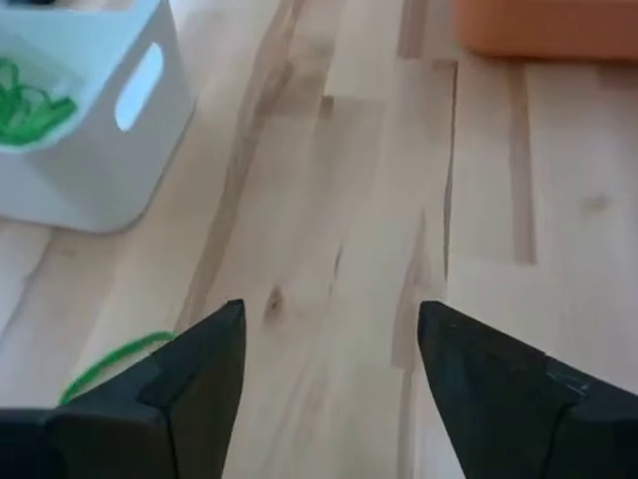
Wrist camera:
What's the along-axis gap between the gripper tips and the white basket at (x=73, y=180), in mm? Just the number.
108

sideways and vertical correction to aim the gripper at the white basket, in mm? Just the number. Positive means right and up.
[-118, 13]

